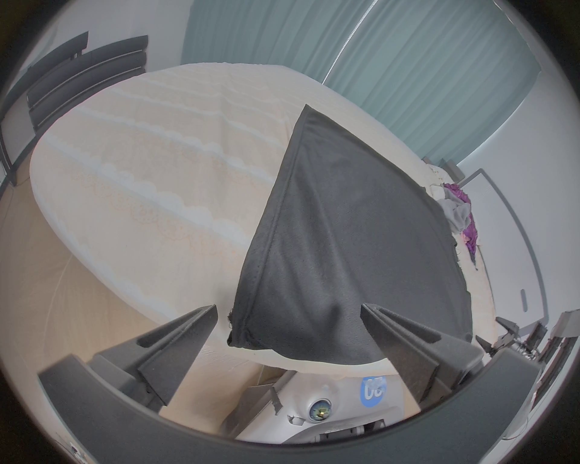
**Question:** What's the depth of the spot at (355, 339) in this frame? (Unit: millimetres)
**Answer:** 117 millimeters

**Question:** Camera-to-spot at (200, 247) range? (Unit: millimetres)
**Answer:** 105 millimeters

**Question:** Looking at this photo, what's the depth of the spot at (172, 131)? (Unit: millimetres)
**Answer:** 139 millimeters

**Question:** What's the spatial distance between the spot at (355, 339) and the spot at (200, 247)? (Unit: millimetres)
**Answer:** 151 millimeters

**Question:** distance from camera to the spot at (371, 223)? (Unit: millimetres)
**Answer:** 197 millimeters

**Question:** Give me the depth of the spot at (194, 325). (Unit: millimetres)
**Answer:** 65 millimeters

